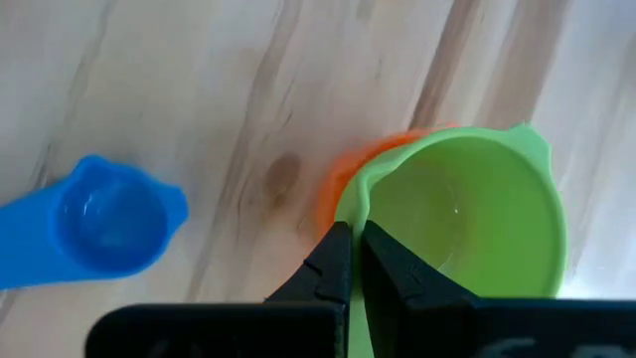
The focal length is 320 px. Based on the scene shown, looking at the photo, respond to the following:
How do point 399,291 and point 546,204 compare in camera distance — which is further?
point 546,204

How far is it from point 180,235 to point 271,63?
0.110 metres

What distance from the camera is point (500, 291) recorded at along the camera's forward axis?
0.134 metres

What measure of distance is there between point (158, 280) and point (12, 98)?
11.5cm

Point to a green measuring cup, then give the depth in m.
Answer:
(467,213), 0.147 m

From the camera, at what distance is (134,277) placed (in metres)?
0.175

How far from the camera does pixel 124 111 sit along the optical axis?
0.167m

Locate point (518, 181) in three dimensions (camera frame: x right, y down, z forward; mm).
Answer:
(78, 1, 128)

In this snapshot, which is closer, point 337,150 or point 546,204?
point 546,204

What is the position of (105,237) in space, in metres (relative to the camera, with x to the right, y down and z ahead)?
(-0.110, 0.029, 0.162)

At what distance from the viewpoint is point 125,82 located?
6.55 inches

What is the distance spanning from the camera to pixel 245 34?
0.179 meters

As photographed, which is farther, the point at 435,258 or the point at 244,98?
the point at 244,98

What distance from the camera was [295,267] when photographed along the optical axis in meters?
0.197

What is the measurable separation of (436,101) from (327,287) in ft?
0.588

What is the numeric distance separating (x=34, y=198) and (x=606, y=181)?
36.8cm

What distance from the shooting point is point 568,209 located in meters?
0.244

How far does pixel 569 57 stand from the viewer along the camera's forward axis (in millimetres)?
232
